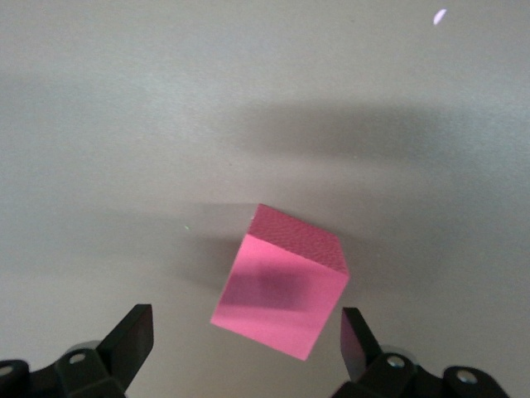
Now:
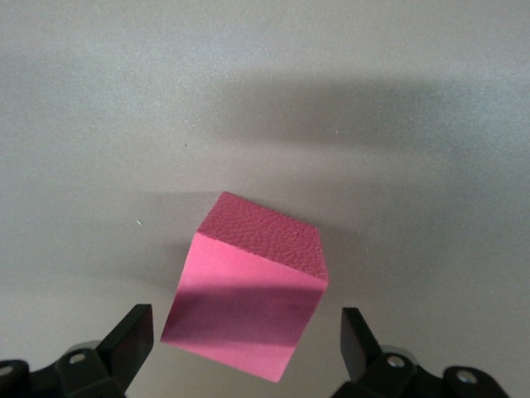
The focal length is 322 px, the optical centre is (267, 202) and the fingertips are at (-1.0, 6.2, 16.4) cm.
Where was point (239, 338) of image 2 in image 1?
[275, 321]
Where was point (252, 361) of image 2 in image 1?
[284, 342]
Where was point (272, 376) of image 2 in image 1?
[300, 355]
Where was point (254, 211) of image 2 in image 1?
[286, 220]
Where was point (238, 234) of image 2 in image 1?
[277, 237]
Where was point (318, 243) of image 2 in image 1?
[339, 247]
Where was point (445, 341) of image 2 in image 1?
[446, 340]
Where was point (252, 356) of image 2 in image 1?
[284, 336]
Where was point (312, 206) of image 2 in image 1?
[333, 218]
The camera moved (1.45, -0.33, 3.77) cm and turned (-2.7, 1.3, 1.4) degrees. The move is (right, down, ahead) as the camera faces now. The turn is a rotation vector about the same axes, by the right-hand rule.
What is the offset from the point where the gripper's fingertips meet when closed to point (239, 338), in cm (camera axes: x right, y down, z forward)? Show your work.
In image 1: (275, 321)
Lens distortion: small
With the camera's turn undone = (275, 321) rotated by (2.7, -1.3, -1.4) degrees = (270, 304)
Disparity in y = 304 - 338 = -34 px
Pixels from centre = 304 - 202 = 102 px
Depth = (focal length * move down - pixels from centre * move ahead) / disparity = (322 * (-0.33) - 102 * 3.77) / (-34) = (-106.26 - 384.54) / (-34) = -490.8 / (-34) = 14.4 cm
Right of the camera = (x - centre x) * depth / focal length = (239 - 267) * 14.4 / 322 = -1.3 cm
Down from the camera = (y - centre y) * depth / focal length = (338 - 202) * 14.4 / 322 = 6.1 cm
Offset = (right, down, depth) - fingertips = (-1.3, 6.1, 14.4) - (-1.0, 6.2, 16.4) = (-0.3, -0.1, -2.0) cm
Between the fingers? yes
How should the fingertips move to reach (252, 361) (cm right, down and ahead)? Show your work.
In image 1: (284, 342)
Lens distortion: small
With the camera's turn undone = (284, 342) rotated by (2.7, -1.3, -1.4) degrees = (280, 324)
Disparity in y = 324 - 361 = -37 px
Pixels from centre = 324 - 202 = 122 px
Depth = (focal length * move down - pixels from centre * move ahead) / disparity = (322 * (-0.33) - 122 * 3.77) / (-37) = (-106.26 - 459.94) / (-37) = -566.2 / (-37) = 15.3 cm
Right of the camera = (x - centre x) * depth / focal length = (252 - 267) * 15.3 / 322 = -0.7 cm
Down from the camera = (y - centre y) * depth / focal length = (361 - 202) * 15.3 / 322 = 7.6 cm
Offset = (right, down, depth) - fingertips = (-0.7, 7.6, 15.3) - (-1.0, 6.2, 16.4) = (0.3, 1.4, -1.1) cm
Between the fingers? maybe
